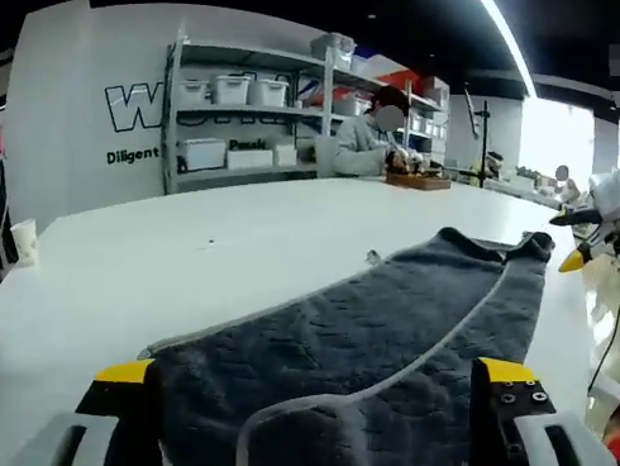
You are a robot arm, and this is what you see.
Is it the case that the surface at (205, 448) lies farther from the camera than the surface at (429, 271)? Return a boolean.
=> false
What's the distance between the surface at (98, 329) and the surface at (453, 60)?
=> roughly 5337 millimetres
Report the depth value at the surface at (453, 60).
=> roughly 3494 millimetres
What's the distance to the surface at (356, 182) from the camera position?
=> roughly 1301 millimetres
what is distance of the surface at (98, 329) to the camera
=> roughly 217 millimetres
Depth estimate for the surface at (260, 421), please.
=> roughly 121 millimetres
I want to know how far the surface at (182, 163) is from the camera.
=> roughly 2132 millimetres
